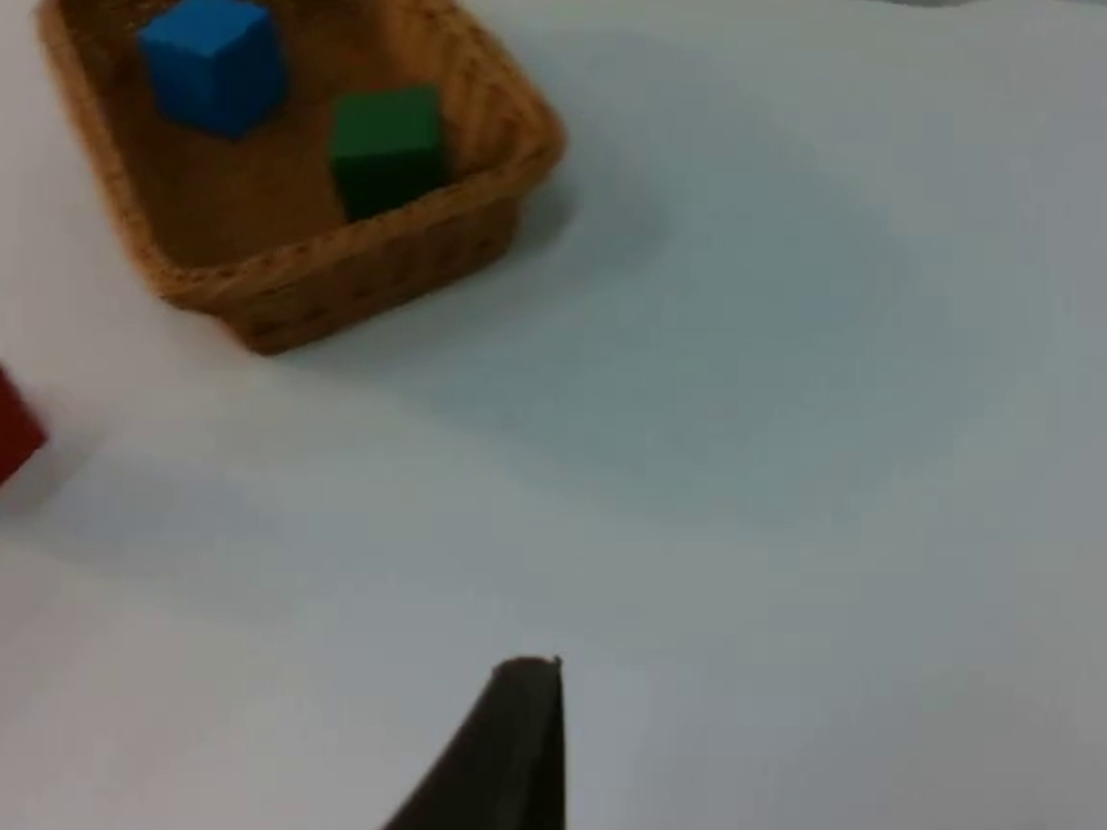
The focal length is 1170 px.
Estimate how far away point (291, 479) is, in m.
0.493
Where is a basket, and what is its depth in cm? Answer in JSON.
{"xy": [366, 273], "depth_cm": 52.0}
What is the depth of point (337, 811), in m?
0.400
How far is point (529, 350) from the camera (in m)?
0.534
